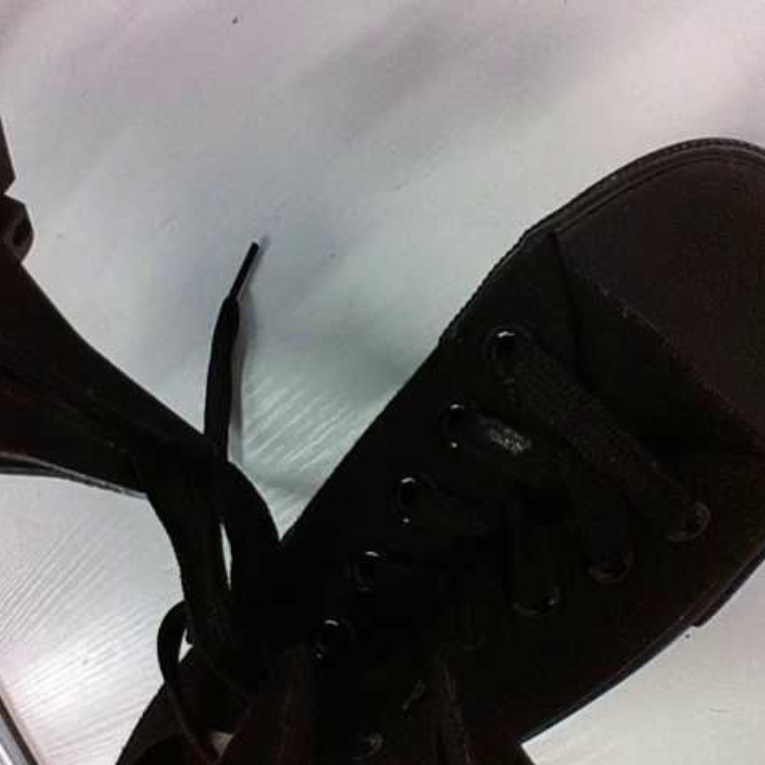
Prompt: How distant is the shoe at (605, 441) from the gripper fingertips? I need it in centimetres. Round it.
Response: ~6 centimeters

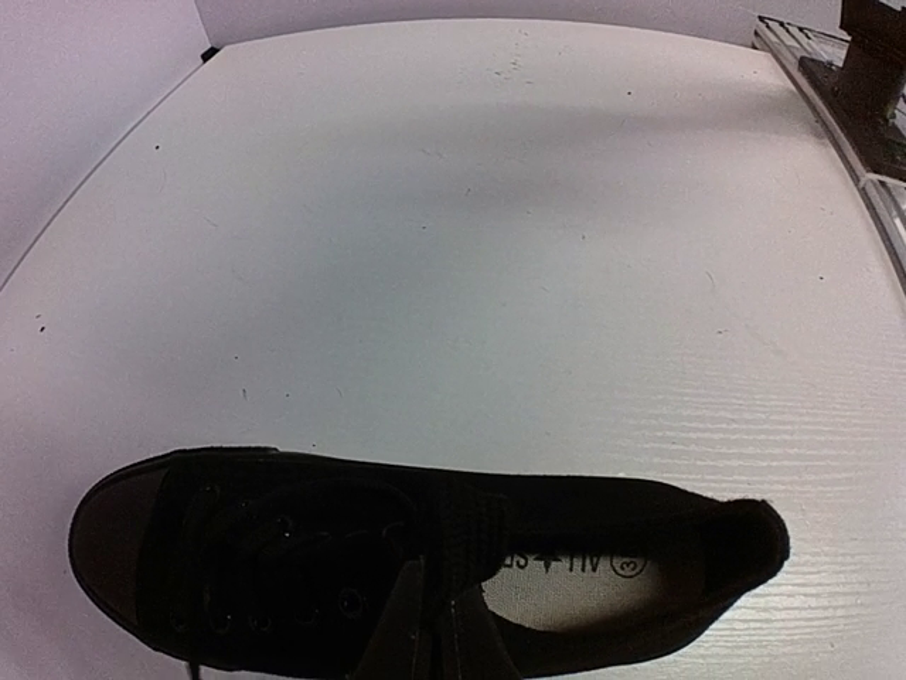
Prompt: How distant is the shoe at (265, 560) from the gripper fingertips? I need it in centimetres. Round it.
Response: ~7 centimeters

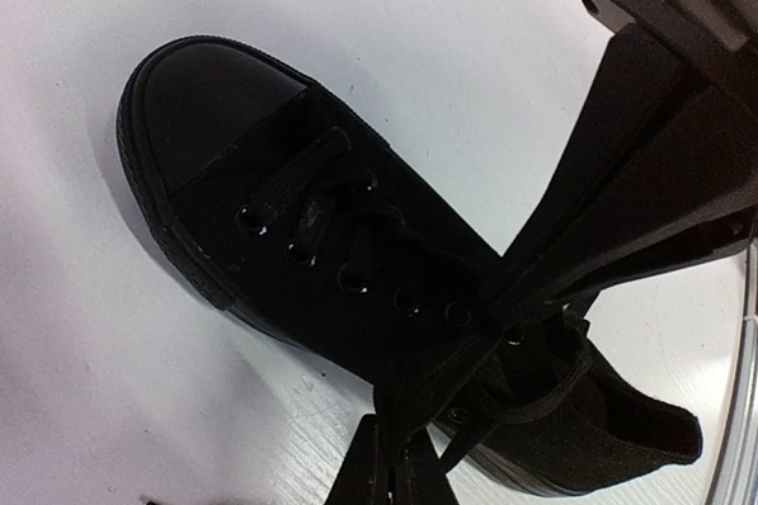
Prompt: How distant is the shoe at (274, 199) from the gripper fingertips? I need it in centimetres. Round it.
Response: ~7 centimeters

